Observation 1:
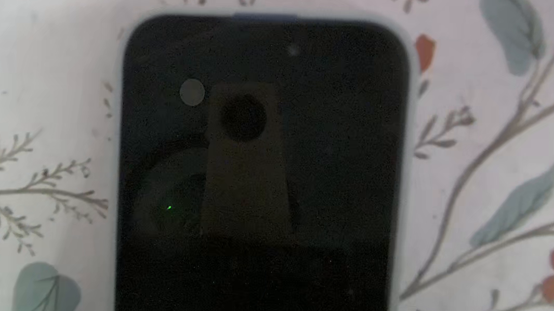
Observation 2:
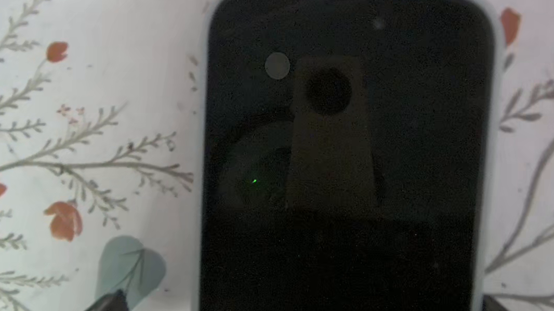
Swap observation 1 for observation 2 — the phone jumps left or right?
right
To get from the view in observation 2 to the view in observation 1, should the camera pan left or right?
right
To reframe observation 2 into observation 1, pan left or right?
right
